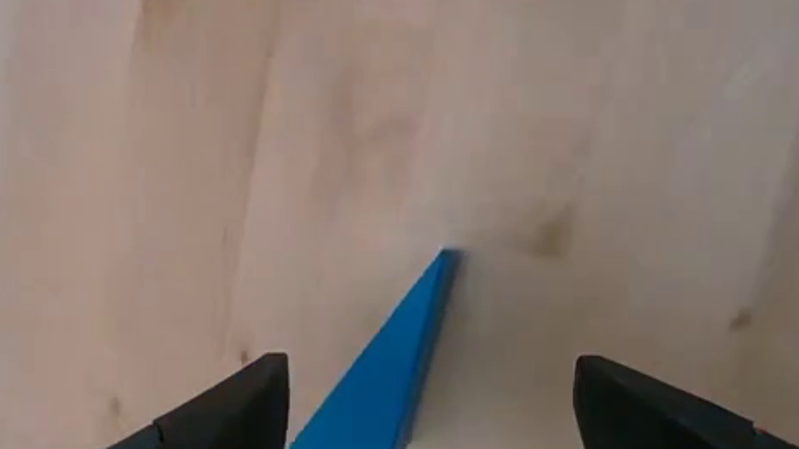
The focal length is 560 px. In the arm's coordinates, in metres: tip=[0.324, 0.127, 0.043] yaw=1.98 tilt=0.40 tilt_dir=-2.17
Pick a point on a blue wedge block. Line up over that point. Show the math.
Blue wedge block: at (380, 380)
Going straight down, the gripper lands at: (459, 357)
Error right in the picture ≈ -0.016 m
Error up in the picture ≈ -0.003 m
Picture right, in the arm's axes = (cos(yaw), sin(yaw)) = (cos(1.98), sin(1.98)) = (-0.398, 0.917)
Picture up, in the arm's axes = (-sin(yaw), cos(yaw)) = (-0.917, -0.398)
Move = error right × picture right + error up × picture up = -0.016 × (-0.398, 0.917) + (-0.003) × (-0.917, -0.398) = (0.009, -0.013) m
Goal = tip + move = (0.324, 0.127) + (0.009, -0.013) = (0.333, 0.114) m
Length of the move = √(0.009² + (-0.013)²) = 0.016 m
Lined up before moving (within 0.02 m)? 0.016 < 0.02, so yes
